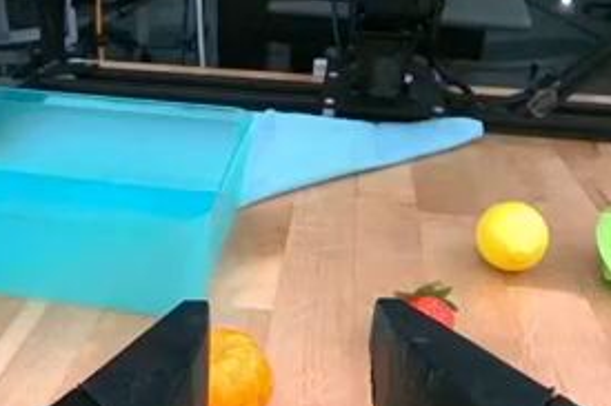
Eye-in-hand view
How distant is the orange ball at (x=238, y=369) from the lemon at (x=512, y=236)? I need it in millimeters. Reply in plain English.
The 3D distance between the lemon at (x=512, y=236) and the orange ball at (x=238, y=369) comes to 226 millimetres.
What's the lemon at (x=512, y=236)'s width? I need it in millimeters. Reply in plain English.
The true width of the lemon at (x=512, y=236) is 42 millimetres.
How far off is the lemon at (x=512, y=236) from whoever took this picture? I need it in millimeters. Reply in plain English.
The camera is separated from the lemon at (x=512, y=236) by 444 millimetres.
